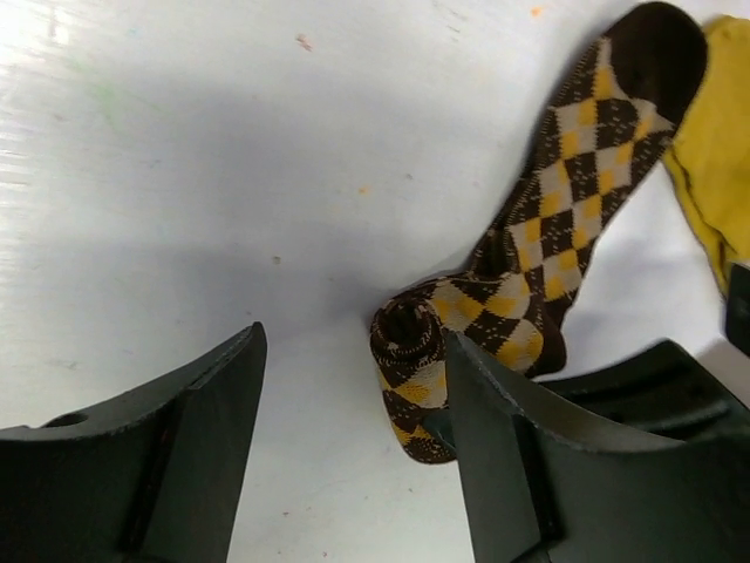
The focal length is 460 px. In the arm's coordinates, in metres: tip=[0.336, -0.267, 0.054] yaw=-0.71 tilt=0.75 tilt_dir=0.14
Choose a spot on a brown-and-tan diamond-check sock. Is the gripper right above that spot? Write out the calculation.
Brown-and-tan diamond-check sock: pixel (611, 122)
Going straight down, the gripper lands at: (302, 296)
Gap right in the picture ≈ 0.150 m
Gap up in the picture ≈ 0.067 m
Picture right, in the arm's axes = (cos(yaw), sin(yaw)) = (cos(-0.71), sin(-0.71)) = (0.758, -0.652)
Picture up, in the arm's axes = (-sin(yaw), cos(yaw)) = (0.652, 0.758)
Move = gap right × picture right + gap up × picture up = 0.150 × (0.758, -0.652) + 0.067 × (0.652, 0.758) = (0.157, -0.047) m
Target = tip + move = (0.336, -0.267) + (0.157, -0.047) = (0.493, -0.314) m
Distance to move = √(0.157² + (-0.047)²) = 0.164 m
Lined up (within 0.02 m)? 0.164 ≥ 0.02, so no
